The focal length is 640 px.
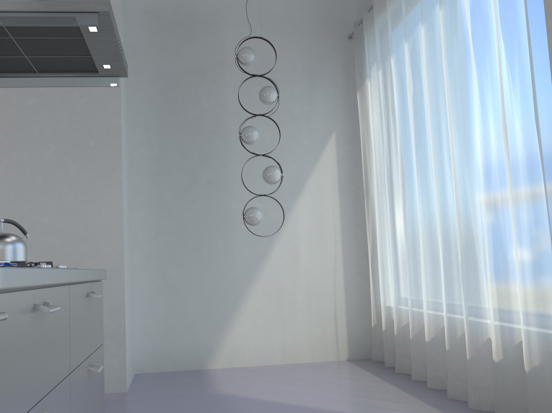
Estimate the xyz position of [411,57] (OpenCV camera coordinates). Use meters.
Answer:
(0.97, -1.06, 4.56)

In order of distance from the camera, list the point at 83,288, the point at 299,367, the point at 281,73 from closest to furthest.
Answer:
1. the point at 83,288
2. the point at 299,367
3. the point at 281,73

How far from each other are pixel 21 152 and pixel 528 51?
3.62 m

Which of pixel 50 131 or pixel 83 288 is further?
pixel 50 131

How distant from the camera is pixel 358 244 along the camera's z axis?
6.04 metres

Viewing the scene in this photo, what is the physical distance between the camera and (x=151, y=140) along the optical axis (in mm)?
5857

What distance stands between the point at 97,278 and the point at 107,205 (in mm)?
1709

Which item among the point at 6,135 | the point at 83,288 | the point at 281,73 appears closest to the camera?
the point at 83,288

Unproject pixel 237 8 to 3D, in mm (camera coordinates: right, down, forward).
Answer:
(-368, -1906, 6101)

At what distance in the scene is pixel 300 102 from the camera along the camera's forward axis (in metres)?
6.10

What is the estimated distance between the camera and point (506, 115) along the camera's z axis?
326cm

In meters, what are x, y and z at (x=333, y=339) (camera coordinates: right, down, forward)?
(0.53, 1.22, 5.91)

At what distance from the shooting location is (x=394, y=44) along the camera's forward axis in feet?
16.1

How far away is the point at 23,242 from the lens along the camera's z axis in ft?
9.49

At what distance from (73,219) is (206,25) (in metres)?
2.35

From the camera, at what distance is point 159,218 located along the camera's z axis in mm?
5797

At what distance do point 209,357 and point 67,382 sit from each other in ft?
10.9

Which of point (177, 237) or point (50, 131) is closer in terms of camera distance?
point (50, 131)

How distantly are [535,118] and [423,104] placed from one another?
153 cm

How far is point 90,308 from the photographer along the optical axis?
3.16 metres

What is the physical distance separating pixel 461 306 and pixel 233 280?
2391 mm

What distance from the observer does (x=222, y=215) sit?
5.88 metres

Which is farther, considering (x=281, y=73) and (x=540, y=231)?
(x=281, y=73)
